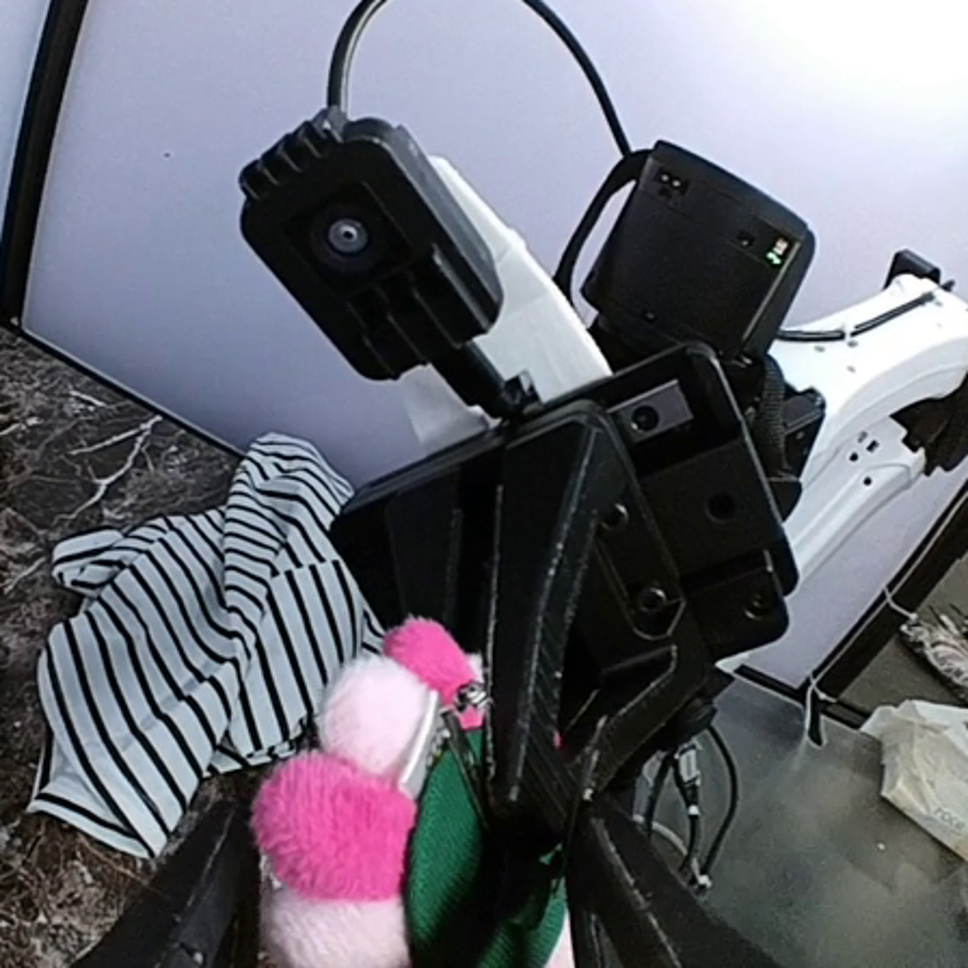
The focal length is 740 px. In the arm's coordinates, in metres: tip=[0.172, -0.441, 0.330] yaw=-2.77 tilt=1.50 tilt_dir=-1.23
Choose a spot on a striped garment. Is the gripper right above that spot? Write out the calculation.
Striped garment: at (221, 616)
Spot straight below the gripper: (401, 837)
Gap right in the picture: about -0.030 m
Gap up in the picture: about 0.319 m
Picture right, in the arm's axes = (cos(yaw), sin(yaw)) = (cos(-2.77), sin(-2.77)) = (-0.932, -0.363)
Picture up, in the arm's axes = (-sin(yaw), cos(yaw)) = (0.363, -0.932)
Move = gap right * picture right + gap up * picture up = -0.030 * (-0.932, -0.363) + 0.319 * (0.363, -0.932) = (0.144, -0.286) m
Goal = tip + move = (0.172, -0.441) + (0.144, -0.286) = (0.316, -0.727) m
Distance to move = sqrt(0.144^2 + (-0.286)^2) = 0.320 m
Lined up (within 0.02 m)? 0.320 >= 0.02, so no
